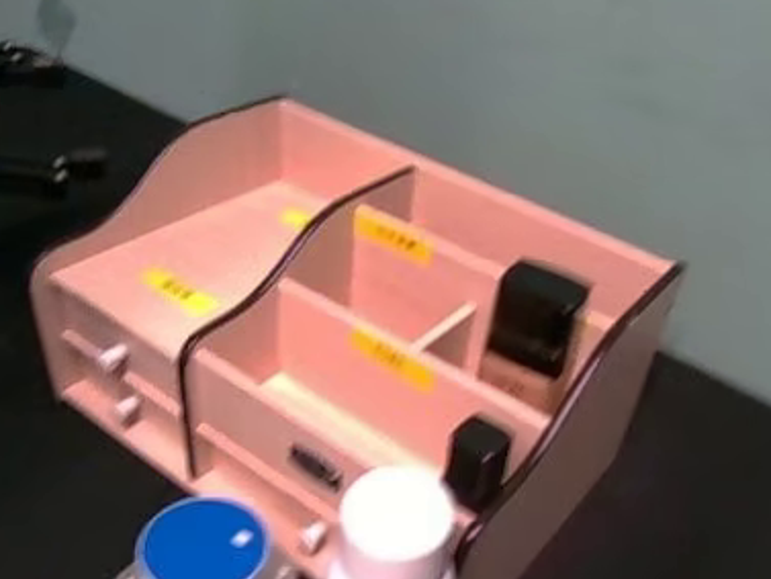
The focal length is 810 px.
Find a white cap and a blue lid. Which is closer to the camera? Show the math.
White cap: at (397, 512), depth ≈ 25.0 cm
Blue lid: at (201, 545), depth ≈ 33.5 cm
Depths: 25.0 < 33.5
Closer: white cap
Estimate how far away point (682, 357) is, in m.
0.593
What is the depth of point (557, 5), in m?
0.523
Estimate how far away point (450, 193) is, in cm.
45.7
